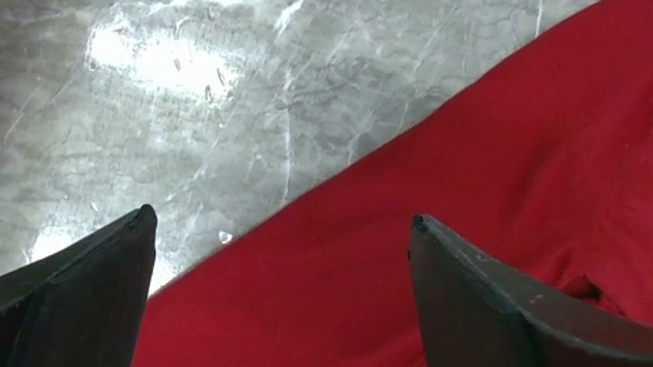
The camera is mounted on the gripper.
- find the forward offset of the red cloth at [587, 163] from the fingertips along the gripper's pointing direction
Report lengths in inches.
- About 4.0 inches
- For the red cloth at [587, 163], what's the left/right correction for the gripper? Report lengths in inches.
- Right 6.2 inches
